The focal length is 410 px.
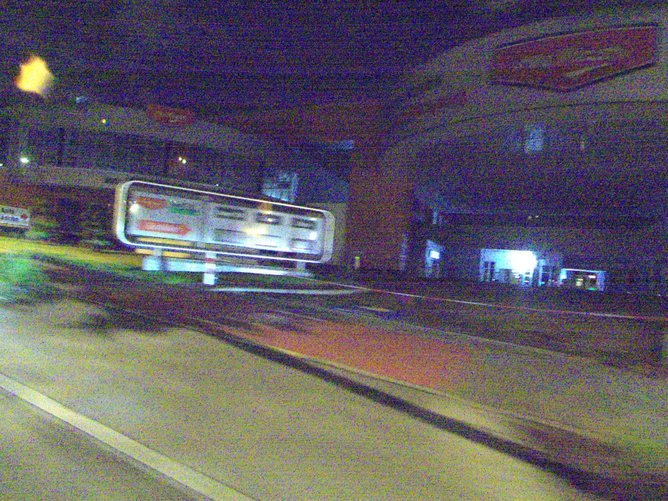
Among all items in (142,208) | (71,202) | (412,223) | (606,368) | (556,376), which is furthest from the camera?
(412,223)

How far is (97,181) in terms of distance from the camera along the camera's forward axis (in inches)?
1346

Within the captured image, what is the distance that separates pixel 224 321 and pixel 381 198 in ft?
122

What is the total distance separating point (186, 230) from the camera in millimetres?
14583

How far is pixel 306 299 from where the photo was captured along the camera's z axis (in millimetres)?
11596

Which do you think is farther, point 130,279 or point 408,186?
point 408,186

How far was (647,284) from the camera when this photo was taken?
198ft

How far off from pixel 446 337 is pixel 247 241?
9494 mm

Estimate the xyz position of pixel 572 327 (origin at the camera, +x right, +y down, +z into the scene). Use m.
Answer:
(6.33, 1.96, 11.18)

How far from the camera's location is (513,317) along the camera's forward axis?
11.9m

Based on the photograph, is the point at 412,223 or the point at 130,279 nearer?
the point at 130,279

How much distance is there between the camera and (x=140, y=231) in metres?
13.9

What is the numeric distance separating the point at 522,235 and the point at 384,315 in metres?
45.9

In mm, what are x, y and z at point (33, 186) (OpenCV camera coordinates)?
(-28216, -5801, 37642)

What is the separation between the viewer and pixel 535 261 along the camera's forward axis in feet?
191

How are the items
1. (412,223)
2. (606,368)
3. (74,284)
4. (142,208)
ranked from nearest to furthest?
(606,368), (74,284), (142,208), (412,223)

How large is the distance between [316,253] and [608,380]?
12.0 metres

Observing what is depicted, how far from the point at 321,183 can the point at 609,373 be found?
44965 mm

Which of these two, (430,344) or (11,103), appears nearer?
(430,344)

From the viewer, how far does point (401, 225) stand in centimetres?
4214

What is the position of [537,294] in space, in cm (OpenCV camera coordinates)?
(1007, 214, 2088)

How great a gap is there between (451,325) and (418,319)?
799 millimetres

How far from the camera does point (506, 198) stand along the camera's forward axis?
4984cm
